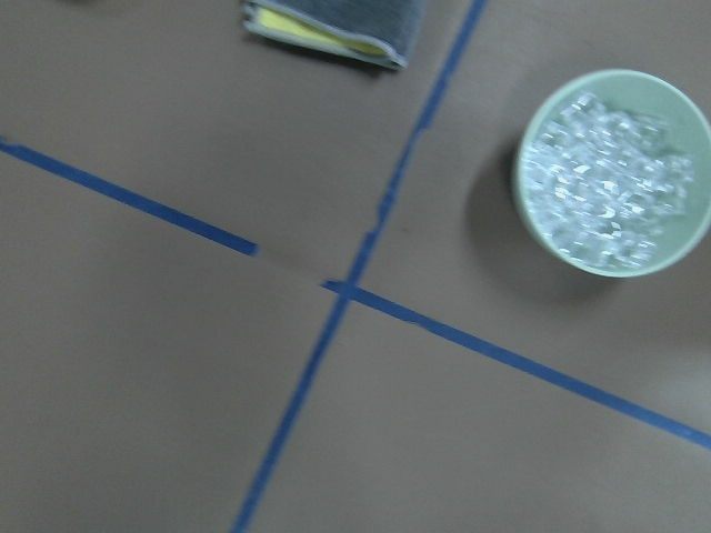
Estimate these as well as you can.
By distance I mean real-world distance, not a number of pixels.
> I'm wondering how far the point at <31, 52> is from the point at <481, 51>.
0.324 m
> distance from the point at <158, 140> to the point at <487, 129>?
0.240 m
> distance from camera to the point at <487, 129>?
0.384 m
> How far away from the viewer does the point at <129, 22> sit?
0.366 m
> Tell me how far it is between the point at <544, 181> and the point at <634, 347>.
0.150 m
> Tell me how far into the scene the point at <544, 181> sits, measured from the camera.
0.351 m
